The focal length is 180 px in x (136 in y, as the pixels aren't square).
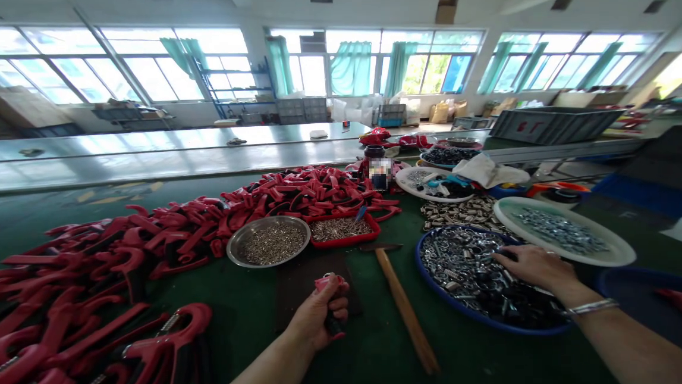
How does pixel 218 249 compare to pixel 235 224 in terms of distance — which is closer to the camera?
pixel 218 249

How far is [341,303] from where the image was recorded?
279 millimetres

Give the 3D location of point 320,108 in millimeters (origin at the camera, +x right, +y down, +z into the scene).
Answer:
(-553, -2938, 5090)

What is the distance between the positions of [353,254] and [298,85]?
18.764 ft

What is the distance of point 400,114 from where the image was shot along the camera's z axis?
17.308ft

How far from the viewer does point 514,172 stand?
0.66 m

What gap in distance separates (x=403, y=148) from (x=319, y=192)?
853 millimetres

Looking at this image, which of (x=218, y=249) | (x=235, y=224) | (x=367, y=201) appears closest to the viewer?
(x=218, y=249)

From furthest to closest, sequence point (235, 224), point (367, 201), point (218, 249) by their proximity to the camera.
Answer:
point (367, 201), point (235, 224), point (218, 249)

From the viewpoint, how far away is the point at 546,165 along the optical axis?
2.68 m

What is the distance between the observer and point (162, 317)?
0.30 metres

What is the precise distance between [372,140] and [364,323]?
4.157ft

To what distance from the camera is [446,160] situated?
31.16 inches

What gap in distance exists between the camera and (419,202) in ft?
2.15

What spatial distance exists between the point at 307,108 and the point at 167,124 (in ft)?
11.76

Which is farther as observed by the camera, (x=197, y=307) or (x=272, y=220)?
(x=272, y=220)

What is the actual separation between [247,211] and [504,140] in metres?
1.94

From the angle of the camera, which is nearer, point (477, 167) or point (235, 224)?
point (235, 224)

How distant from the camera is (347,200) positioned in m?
0.58

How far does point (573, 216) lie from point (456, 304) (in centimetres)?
55.7

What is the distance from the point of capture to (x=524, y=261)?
319 millimetres

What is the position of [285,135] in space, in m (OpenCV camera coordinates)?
(-1.726, -2.305, 5.847)

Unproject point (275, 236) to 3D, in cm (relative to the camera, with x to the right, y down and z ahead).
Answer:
(-17.3, 15.5, 47.5)
